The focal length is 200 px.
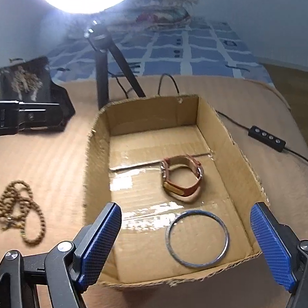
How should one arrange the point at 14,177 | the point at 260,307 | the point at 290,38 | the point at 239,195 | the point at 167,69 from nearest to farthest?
1. the point at 260,307
2. the point at 239,195
3. the point at 14,177
4. the point at 167,69
5. the point at 290,38

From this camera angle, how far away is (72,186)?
0.944 feet

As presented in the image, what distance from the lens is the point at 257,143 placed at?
1.040 ft

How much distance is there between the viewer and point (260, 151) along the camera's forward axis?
0.303 m

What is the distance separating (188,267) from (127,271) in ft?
0.217

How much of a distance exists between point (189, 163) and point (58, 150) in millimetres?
234

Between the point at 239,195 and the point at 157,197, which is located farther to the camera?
the point at 157,197

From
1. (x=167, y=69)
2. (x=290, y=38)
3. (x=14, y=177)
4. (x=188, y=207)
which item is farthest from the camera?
(x=290, y=38)

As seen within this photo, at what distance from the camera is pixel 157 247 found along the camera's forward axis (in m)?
0.212

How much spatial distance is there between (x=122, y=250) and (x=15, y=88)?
37.5 centimetres

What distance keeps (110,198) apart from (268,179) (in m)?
0.226

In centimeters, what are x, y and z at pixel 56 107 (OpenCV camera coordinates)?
(-8.4, -3.8, 15.6)

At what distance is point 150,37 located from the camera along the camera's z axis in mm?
838

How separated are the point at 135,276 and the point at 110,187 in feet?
0.404

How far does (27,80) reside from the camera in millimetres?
325

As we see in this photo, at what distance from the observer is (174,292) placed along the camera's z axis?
179 millimetres

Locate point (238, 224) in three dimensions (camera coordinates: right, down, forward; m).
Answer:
(0.098, 0.085, 0.216)

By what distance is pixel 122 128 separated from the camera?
34.2cm

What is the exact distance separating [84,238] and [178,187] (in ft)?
0.567

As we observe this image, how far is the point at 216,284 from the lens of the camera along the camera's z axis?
179 millimetres

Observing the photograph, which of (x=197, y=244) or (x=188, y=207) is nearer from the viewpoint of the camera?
(x=197, y=244)

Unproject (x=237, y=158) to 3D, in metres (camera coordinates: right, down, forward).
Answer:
(0.098, 0.005, 0.228)

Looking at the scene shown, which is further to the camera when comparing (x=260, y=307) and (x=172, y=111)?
(x=172, y=111)
